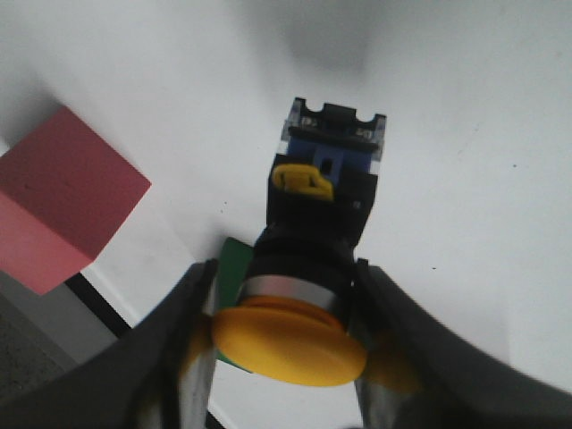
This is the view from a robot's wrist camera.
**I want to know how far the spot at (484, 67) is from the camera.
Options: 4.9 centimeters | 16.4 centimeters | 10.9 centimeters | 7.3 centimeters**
16.4 centimeters

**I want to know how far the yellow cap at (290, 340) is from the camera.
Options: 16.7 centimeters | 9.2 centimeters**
9.2 centimeters

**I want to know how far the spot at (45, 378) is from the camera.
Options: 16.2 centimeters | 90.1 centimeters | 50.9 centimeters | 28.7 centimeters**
28.7 centimeters

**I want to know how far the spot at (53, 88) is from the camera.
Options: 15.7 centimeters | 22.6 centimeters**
22.6 centimeters

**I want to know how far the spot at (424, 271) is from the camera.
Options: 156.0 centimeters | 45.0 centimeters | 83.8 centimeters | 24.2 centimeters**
24.2 centimeters

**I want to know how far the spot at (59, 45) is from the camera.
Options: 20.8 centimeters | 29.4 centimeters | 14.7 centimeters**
20.8 centimeters

